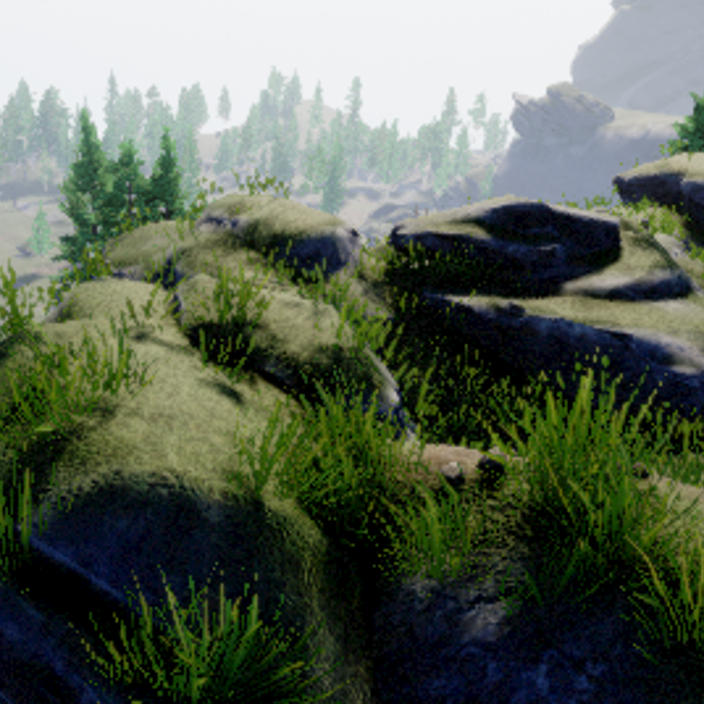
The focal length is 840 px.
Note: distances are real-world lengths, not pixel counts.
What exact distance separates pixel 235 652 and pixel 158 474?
50.2 inches

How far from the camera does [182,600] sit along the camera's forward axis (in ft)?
16.4

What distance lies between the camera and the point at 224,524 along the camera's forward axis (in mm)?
5349

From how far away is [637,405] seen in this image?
1295 cm

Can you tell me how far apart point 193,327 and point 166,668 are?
5.27 meters

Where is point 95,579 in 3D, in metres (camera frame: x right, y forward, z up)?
(-1.59, 4.92, -1.42)

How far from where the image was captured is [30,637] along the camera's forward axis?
4.75 meters

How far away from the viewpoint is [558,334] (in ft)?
44.1

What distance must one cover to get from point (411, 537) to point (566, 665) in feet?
4.60

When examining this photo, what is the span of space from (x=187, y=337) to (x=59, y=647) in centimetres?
521

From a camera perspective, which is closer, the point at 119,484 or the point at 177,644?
the point at 177,644

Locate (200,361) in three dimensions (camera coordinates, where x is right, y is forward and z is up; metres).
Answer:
(-1.61, 8.68, -0.11)

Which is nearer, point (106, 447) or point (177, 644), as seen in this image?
point (177, 644)

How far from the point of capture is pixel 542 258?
48.9 feet

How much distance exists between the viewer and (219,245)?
15219mm

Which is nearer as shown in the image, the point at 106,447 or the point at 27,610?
the point at 27,610

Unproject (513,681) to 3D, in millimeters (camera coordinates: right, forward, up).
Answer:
(910, 5119, -1968)

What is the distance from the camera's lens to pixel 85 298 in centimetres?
1024

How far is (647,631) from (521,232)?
11.0 metres

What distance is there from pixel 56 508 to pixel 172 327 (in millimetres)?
4807

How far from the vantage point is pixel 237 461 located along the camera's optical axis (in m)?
6.19
